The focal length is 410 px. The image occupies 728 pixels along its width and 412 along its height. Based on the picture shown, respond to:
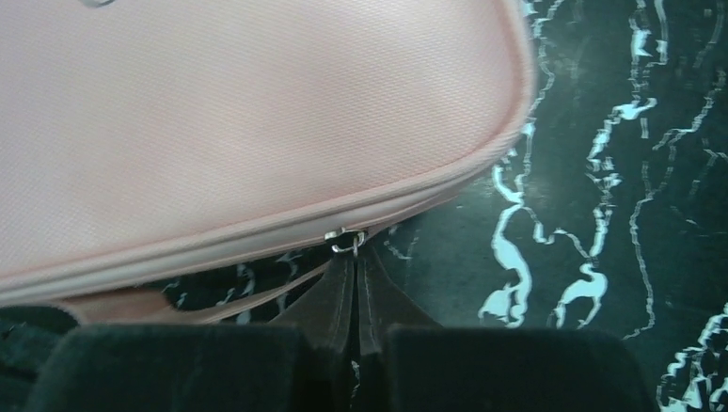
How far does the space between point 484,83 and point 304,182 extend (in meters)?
0.062

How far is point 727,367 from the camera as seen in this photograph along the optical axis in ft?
0.705

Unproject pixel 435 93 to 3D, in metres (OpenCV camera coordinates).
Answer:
(0.021, -0.034, 0.122)

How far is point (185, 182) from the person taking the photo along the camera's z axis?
0.417 ft

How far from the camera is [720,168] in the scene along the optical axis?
8.69 inches

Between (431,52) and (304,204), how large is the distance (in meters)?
0.060

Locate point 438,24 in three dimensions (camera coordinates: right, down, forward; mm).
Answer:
(23, -55, 123)

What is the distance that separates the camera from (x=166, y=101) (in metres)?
0.130

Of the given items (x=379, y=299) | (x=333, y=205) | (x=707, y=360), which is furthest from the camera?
(x=707, y=360)

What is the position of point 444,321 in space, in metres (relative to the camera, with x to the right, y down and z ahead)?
(0.043, 0.062, 0.222)

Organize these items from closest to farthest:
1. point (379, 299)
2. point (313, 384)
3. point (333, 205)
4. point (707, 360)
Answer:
1. point (313, 384)
2. point (379, 299)
3. point (333, 205)
4. point (707, 360)

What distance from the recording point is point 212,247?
0.412ft

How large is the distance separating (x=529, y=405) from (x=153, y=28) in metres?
0.149

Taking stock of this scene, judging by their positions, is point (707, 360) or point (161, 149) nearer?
point (161, 149)

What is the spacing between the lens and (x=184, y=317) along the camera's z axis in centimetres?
22.5

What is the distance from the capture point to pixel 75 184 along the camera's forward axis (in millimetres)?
130

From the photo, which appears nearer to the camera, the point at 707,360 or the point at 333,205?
the point at 333,205

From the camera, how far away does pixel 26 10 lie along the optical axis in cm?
13.7

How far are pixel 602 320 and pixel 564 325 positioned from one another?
0.020 metres

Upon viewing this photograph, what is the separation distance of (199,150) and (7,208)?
0.223 feet

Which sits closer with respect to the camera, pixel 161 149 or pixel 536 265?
pixel 161 149

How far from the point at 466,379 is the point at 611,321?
0.754 ft

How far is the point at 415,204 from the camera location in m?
0.126
